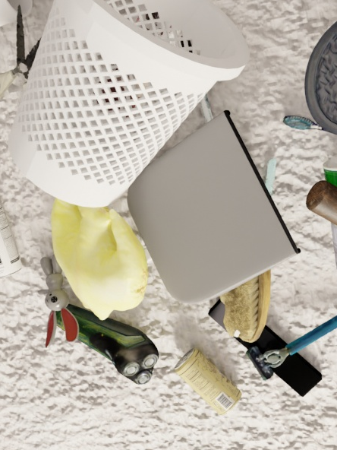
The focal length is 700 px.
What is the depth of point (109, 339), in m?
0.816
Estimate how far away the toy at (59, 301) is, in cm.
84.2
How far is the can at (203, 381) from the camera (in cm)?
83.6
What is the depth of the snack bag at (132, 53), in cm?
75.2
